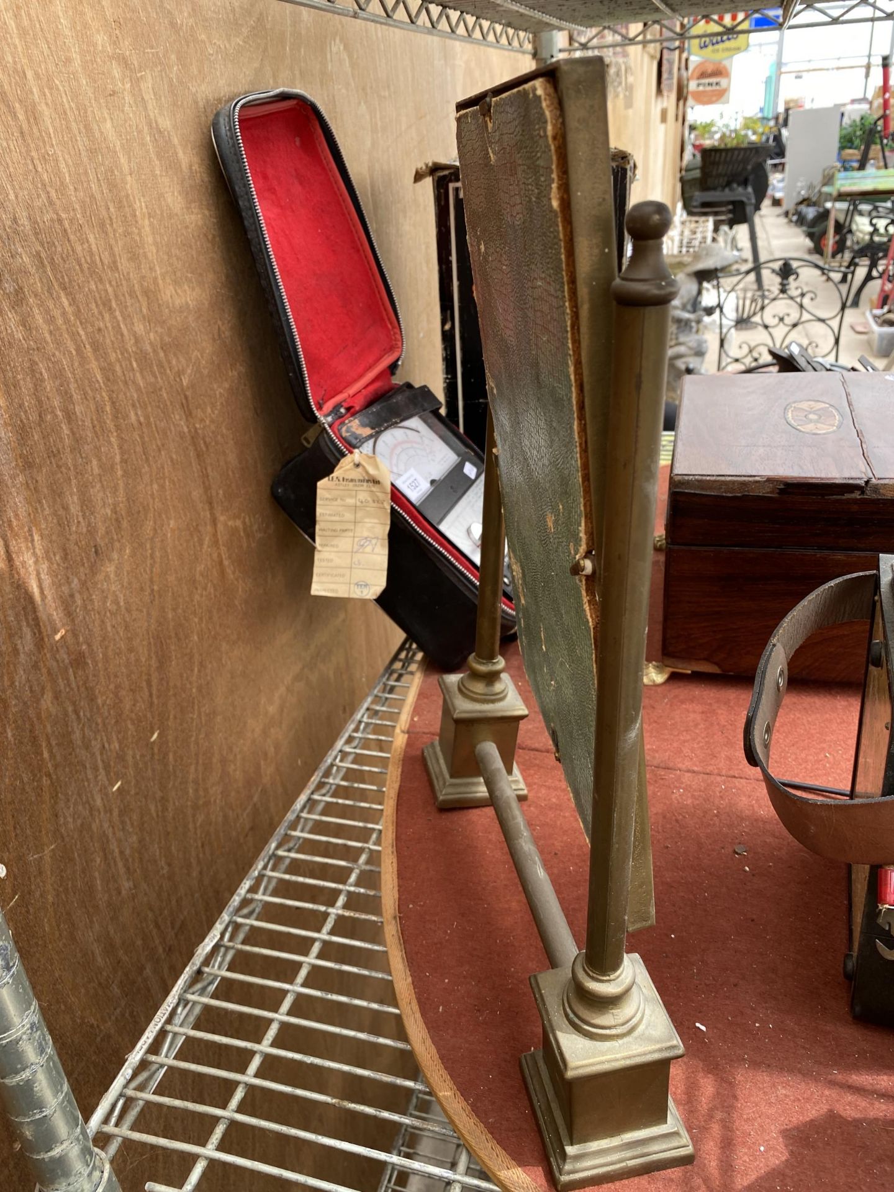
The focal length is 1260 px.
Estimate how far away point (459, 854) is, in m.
0.614
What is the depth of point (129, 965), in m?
0.614
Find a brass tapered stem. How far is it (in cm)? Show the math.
Pixel: (626, 578)
Endpoints: (608, 989), (650, 203)
Span in pixels = √((650 − 608)² + (989 − 203)²) = 787 px
Physical span ≈ 25.7 cm
Distance from the camera = focal length × physical span / span in pixels = 1260 × 25.7 / 787 = 41.1 cm
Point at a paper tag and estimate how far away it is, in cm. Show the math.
Pixel: (353, 529)
Endpoints: (344, 595), (361, 453)
Span in pixels = √((361 − 344)² + (595 − 453)²) = 143 px
Physical span ≈ 8.0 cm
Distance from the camera = focal length × physical span / span in pixels = 1260 × 8.0 / 143 = 70.5 cm
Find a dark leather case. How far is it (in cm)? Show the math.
Pixel: (346, 353)
Endpoints: (255, 95), (456, 663)
Span in pixels = √((456 − 255)² + (663 − 95)²) = 603 px
Physical span ≈ 34.1 cm
Distance from the camera = focal length × physical span / span in pixels = 1260 × 34.1 / 603 = 71.3 cm
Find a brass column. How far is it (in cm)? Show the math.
Pixel: (608, 983)
Endpoints: (594, 1182), (644, 203)
Span in pixels = √((644 − 594)² + (1182 − 203)²) = 980 px
Physical span ≈ 35.6 cm
Distance from the camera = focal length × physical span / span in pixels = 1260 × 35.6 / 980 = 45.8 cm
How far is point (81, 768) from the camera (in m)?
0.570
